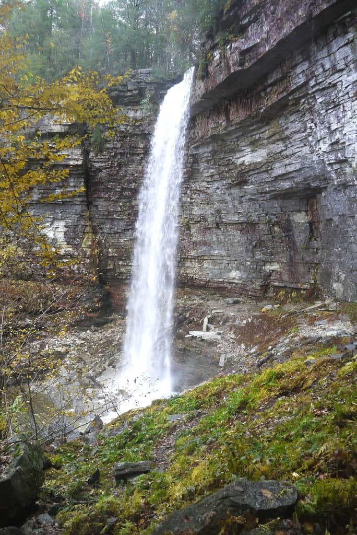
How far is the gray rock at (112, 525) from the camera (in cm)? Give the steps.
Opposite edges: (112, 516), (110, 532)
Real size: about 17.1 cm
Size in pixels = sqrt((112 - 110)^2 + (532 - 516)^2) = 16 px
Focal length: about 320 px
Depth = focal length * real size / size in pixels = 320 * 17.1 / 16 = 342.0 cm
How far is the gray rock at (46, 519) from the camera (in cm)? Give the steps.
Opposite edges: (37, 519), (53, 519)
Real size: about 20.1 cm
Size in pixels = 53 - 37 = 16 px
Depth = focal length * real size / size in pixels = 320 * 20.1 / 16 = 402.0 cm
